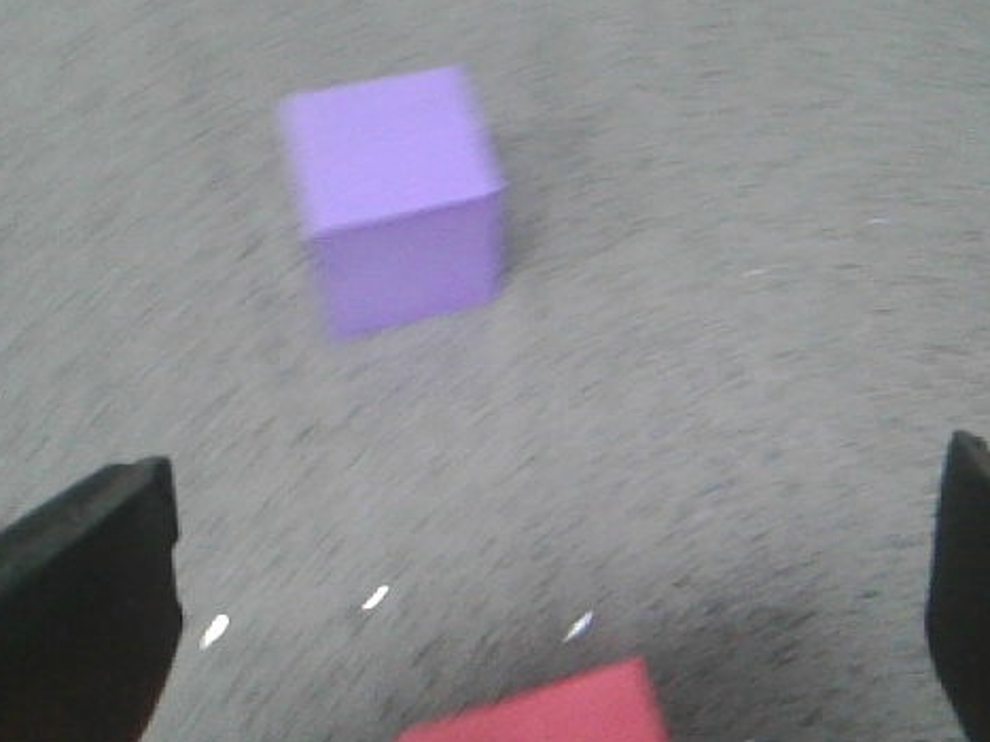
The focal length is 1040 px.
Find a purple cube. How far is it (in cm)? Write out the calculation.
Pixel: (393, 160)
Opposite edges: (377, 82), (425, 317)
Size in pixels = √((425 − 377)² + (317 − 82)²) = 240 px
Actual size ≈ 8.4 cm
Depth = focal length × actual size / size in pixels = 1040 × 8.4 / 240 = 36.4 cm
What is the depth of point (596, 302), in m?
0.39
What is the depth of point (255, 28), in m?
0.47
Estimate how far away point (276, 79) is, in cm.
45.1
